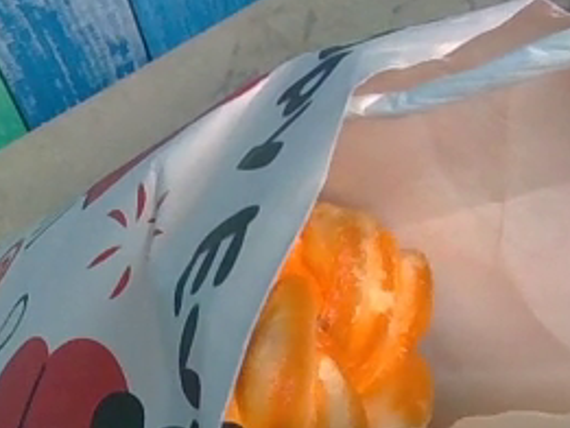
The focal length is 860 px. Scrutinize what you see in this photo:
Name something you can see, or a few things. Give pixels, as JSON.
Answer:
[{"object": "fake bread", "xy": [333, 328]}, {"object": "paper bag", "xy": [14, 394]}]

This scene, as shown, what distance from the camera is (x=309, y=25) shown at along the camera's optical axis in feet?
1.80

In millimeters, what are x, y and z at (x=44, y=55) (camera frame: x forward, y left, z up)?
(520, 151, 99)

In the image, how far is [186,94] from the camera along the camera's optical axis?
0.52 m

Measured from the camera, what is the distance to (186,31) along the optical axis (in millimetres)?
575

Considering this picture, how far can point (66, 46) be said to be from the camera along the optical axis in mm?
526

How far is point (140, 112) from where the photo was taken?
1.694 ft

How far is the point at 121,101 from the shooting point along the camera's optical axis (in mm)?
528

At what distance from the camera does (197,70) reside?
0.54 metres

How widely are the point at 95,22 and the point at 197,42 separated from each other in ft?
0.23

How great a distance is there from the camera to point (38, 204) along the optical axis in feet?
1.57

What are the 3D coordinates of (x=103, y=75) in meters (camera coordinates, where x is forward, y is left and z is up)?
(0.553, 0.120, 0.092)
